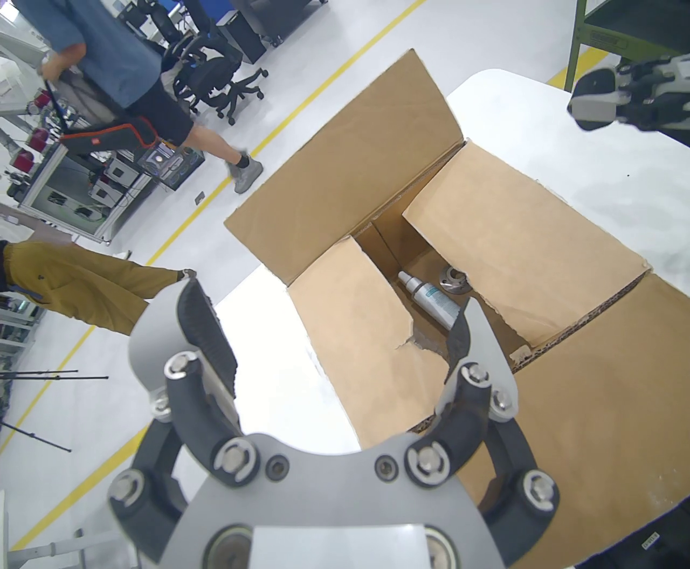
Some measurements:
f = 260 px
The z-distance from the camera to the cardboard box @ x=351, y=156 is 1.0 ft.
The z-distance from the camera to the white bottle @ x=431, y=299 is 1.3 ft.
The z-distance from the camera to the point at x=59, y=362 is 8.5 ft.
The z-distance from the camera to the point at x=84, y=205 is 8.8 ft.
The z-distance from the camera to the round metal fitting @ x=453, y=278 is 1.3 ft.
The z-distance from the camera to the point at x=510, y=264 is 0.9 ft.
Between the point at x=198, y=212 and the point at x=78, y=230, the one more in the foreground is the point at x=198, y=212.
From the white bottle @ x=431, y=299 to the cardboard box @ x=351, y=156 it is 0.8 ft.
